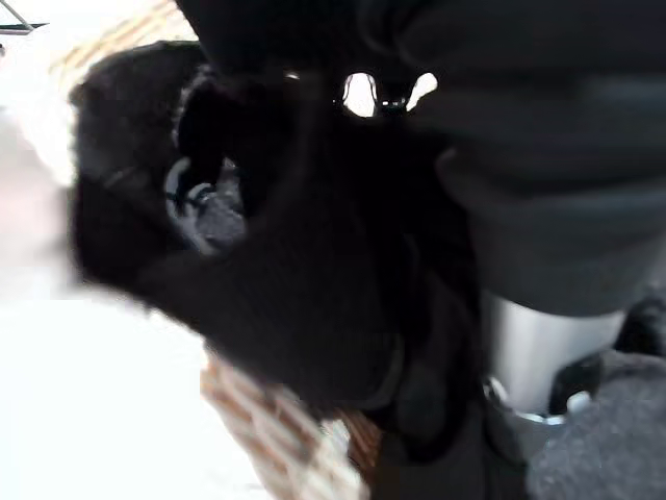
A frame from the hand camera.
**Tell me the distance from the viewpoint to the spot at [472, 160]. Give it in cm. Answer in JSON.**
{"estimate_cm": 6.7}

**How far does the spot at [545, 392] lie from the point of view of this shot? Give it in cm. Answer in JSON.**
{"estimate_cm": 9.7}

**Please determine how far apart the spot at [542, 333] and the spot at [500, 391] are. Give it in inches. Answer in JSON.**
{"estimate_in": 1.1}

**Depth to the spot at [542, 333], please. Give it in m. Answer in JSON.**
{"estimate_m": 0.085}

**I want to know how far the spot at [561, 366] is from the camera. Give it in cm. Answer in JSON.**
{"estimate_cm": 9.1}

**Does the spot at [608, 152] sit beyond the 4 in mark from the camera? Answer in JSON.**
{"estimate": false}

